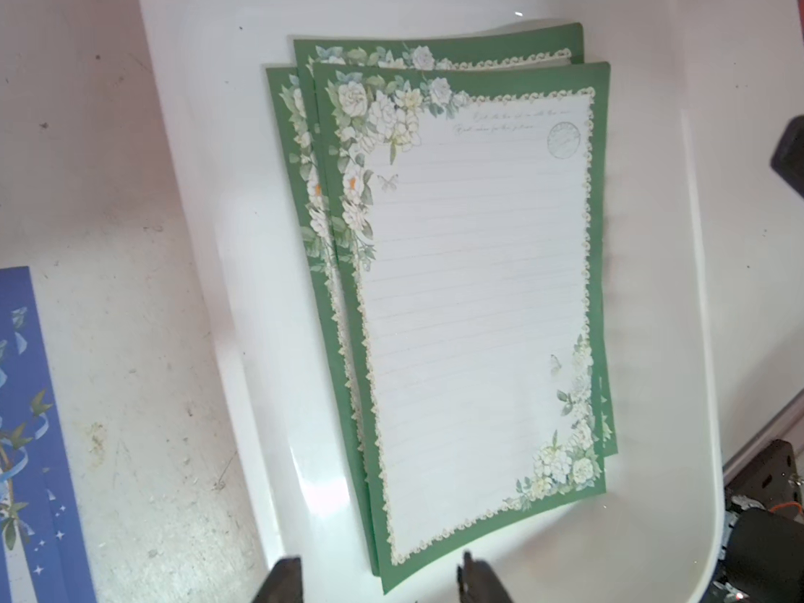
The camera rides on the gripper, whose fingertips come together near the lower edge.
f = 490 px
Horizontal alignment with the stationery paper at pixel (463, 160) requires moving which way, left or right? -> right
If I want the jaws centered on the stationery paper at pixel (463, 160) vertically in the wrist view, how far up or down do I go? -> up 0.037 meters
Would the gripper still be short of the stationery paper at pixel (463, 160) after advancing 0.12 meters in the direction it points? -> yes
